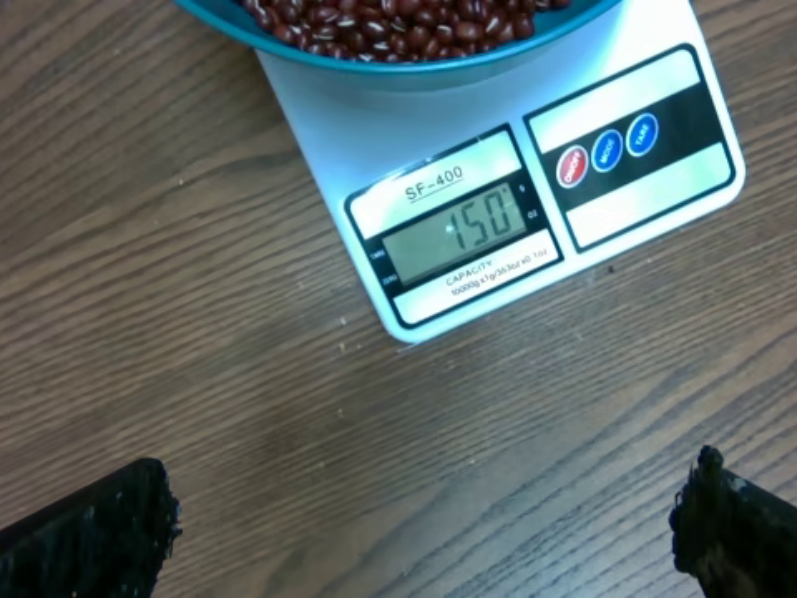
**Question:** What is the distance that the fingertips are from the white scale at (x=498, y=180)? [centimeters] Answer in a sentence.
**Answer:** Right now, the white scale at (x=498, y=180) is 13.6 centimeters from the gripper tips.

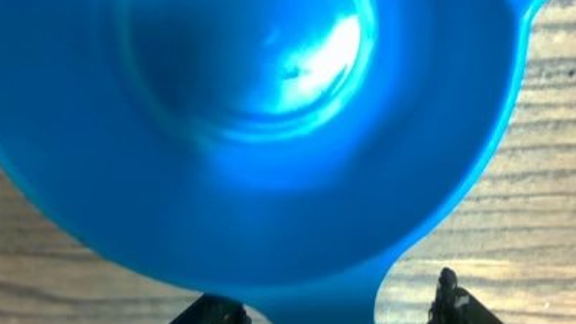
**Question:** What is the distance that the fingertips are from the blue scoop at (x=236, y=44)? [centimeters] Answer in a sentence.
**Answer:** Right now, the blue scoop at (x=236, y=44) is 6.3 centimeters from the gripper tips.

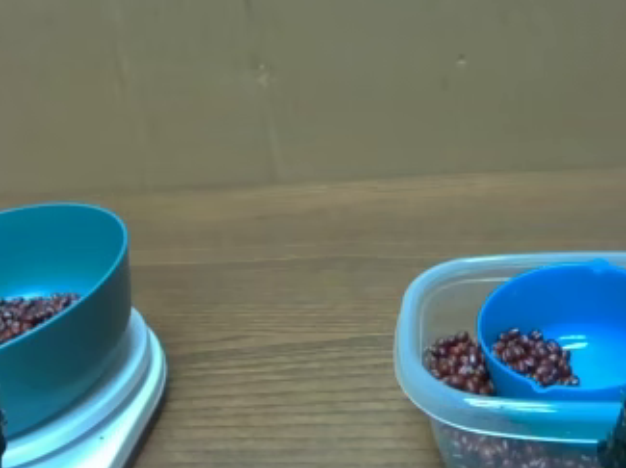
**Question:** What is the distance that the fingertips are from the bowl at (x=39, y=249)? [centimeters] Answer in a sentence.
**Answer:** Right now, the bowl at (x=39, y=249) is 36.4 centimeters from the gripper tips.

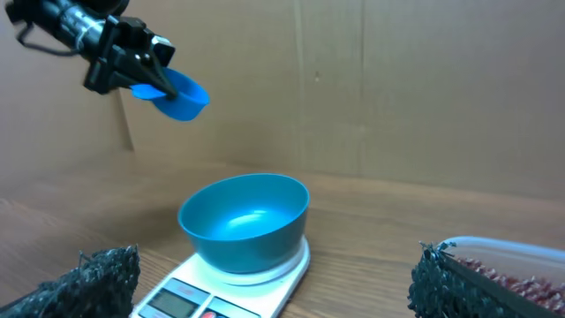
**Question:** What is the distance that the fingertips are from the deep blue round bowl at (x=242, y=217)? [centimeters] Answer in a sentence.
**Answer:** Right now, the deep blue round bowl at (x=242, y=217) is 35.9 centimeters from the gripper tips.

